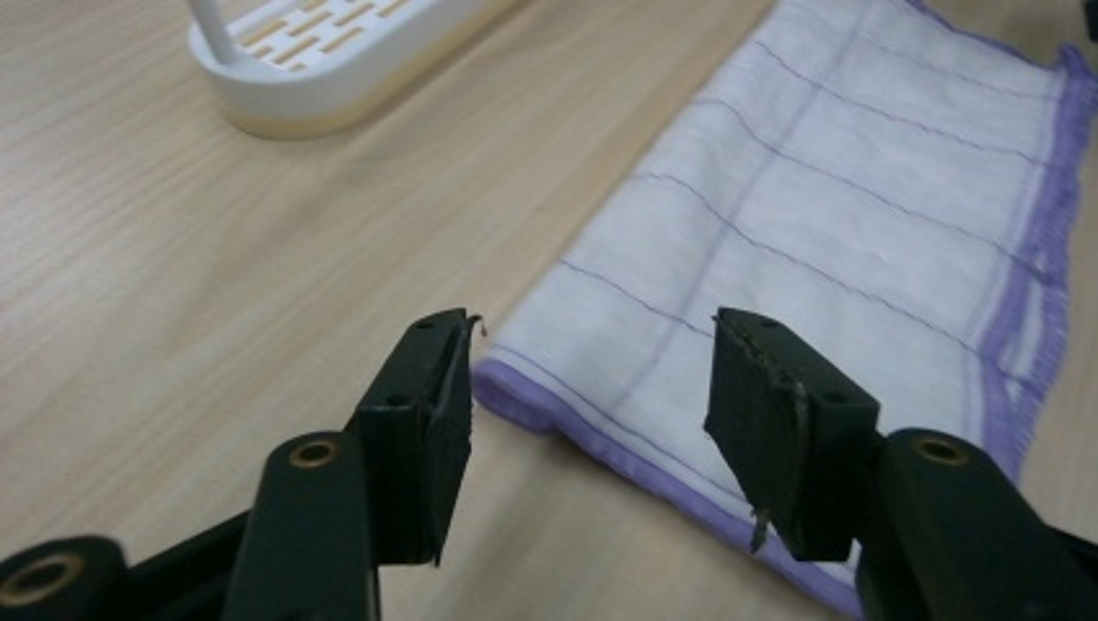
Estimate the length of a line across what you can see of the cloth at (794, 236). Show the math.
Actual size ≈ 14.3 cm
Edge pixels: (645, 155), (1051, 378)
Apparent size = √((1051 - 645)² + (378 - 155)²) = 463 px
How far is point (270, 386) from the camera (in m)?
0.155
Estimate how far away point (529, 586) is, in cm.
13.1
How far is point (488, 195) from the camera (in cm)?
19.7
